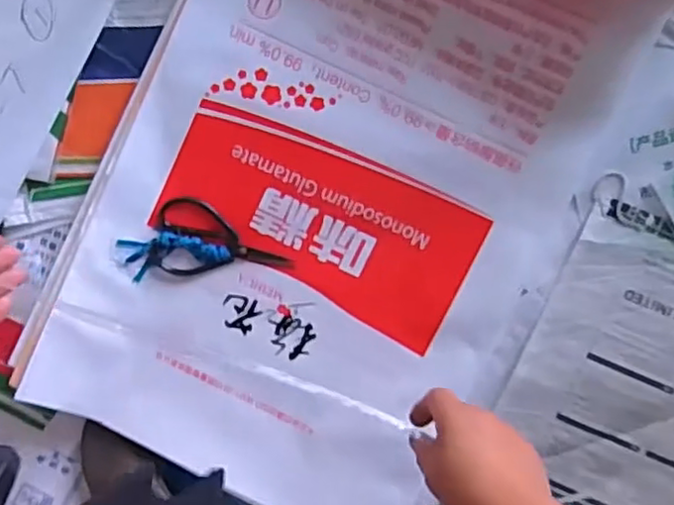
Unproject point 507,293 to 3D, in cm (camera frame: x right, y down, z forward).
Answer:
(20.7, 4.8, 85.1)

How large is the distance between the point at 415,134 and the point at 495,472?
429 millimetres

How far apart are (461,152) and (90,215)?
1.494 ft

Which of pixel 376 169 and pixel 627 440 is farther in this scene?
pixel 627 440

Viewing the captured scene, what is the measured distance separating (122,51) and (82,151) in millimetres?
139

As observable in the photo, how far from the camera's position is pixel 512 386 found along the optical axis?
0.88 metres

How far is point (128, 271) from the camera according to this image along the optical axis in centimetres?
80.2

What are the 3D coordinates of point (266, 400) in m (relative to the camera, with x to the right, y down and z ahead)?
(-0.095, 0.186, 0.849)

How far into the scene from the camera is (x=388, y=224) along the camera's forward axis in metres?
0.81

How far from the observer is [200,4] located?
0.74 meters

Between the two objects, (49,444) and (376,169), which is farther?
(49,444)

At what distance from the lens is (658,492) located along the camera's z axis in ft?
3.05

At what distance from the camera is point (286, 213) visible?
803mm

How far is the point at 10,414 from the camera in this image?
0.86m

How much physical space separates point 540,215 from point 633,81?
0.615 ft

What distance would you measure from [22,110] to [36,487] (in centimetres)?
51.9

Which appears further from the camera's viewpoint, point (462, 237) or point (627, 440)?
point (627, 440)

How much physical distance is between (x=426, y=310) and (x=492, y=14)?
1.186ft

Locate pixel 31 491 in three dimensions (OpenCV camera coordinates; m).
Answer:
(-0.427, 0.330, 0.901)

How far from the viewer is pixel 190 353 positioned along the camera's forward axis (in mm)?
834

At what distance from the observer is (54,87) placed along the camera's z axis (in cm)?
76.7
